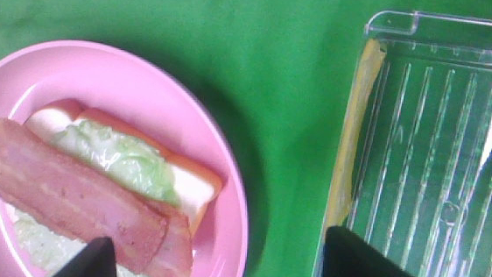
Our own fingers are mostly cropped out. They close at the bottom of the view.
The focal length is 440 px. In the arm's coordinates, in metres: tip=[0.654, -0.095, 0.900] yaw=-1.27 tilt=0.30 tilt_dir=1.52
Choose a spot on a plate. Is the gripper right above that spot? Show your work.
Plate: pixel (101, 75)
Going straight down, the gripper lands at: (278, 138)
Offset right in the image ≈ -0.112 m
Offset up in the image ≈ 0.034 m
Image right, in the arm's axes = (cos(yaw), sin(yaw)) = (cos(-1.27), sin(-1.27)) = (0.296, -0.955)
Image up, in the arm's axes = (-sin(yaw), cos(yaw)) = (0.955, 0.296)
Move = offset right * image right + offset up * image up = -0.112 * (0.296, -0.955) + 0.034 * (0.955, 0.296) = (-0.001, 0.117) m
Target = tip + move = (0.654, -0.095) + (-0.001, 0.117) = (0.653, 0.022) m
Length of the move = sqrt((-0.001)^2 + 0.117^2) = 0.117 m
Lined up (within 0.02 m)? 0.117 >= 0.02, so no
